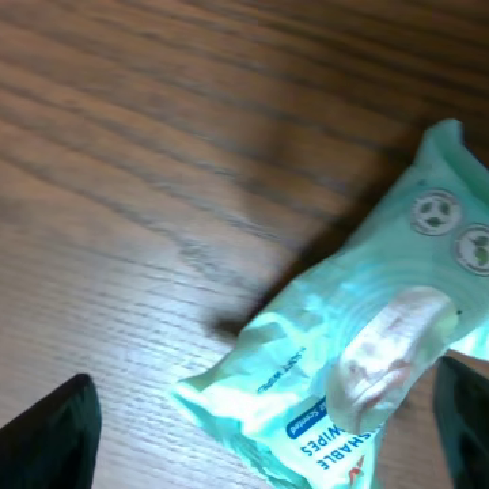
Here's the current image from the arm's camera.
Q: How far forward along the gripper's pointing direction does the packet @ (x=458, y=276) sit relative to the gripper's fingertips?
Options: 51 mm | 24 mm
A: 24 mm
Q: sideways move needed to align with the packet @ (x=458, y=276)?
Options: right by 51 mm | left by 51 mm
A: right by 51 mm
